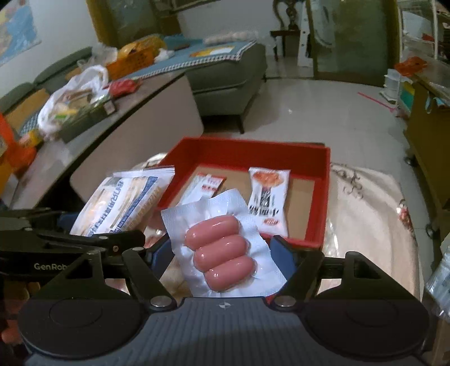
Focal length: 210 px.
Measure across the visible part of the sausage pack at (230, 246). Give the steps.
Real span ≈ 5.7 cm
Opposite edges: (180, 268), (259, 234)
Apparent span = √((259 − 180)² + (268 − 234)²) = 86 px
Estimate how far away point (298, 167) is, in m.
0.352
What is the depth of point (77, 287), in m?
0.052
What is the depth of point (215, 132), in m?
1.078
